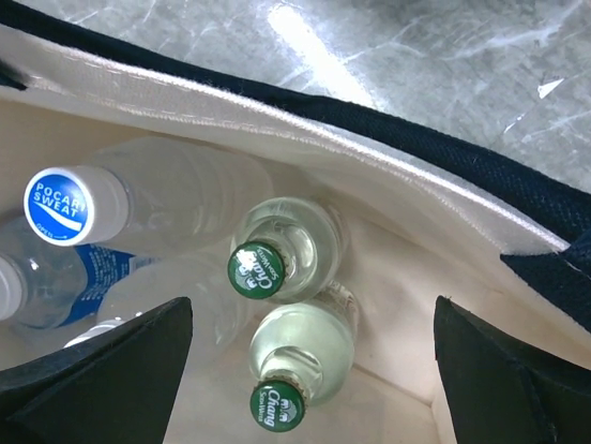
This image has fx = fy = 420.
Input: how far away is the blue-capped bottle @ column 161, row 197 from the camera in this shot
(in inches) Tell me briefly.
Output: The camera is 7.8 inches from the blue-capped bottle @ column 161, row 197.
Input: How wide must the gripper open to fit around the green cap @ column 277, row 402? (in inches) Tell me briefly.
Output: Somewhere near 1.0 inches.
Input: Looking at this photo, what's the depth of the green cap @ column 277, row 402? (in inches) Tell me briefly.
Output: 7.9 inches.
